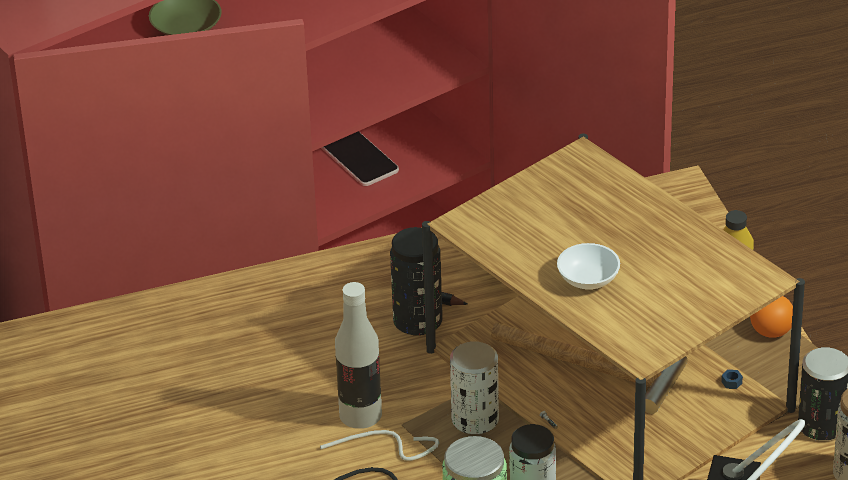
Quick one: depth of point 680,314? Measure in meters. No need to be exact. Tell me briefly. 4.0 metres or so.
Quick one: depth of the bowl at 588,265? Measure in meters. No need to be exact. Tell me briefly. 4.0 metres or so.
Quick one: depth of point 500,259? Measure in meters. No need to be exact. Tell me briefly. 4.1 metres or so.
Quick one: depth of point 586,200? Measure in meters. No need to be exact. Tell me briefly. 4.1 metres or so.
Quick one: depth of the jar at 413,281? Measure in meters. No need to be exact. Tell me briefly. 4.2 metres or so.
